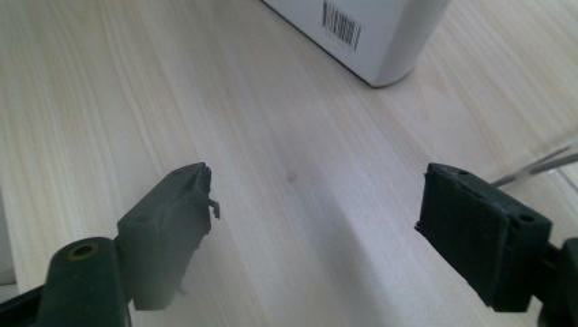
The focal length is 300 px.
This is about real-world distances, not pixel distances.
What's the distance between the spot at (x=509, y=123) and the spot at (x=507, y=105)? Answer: 12 mm.
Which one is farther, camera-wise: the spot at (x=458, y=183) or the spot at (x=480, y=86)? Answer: The spot at (x=480, y=86).
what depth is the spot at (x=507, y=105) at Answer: 179 mm.
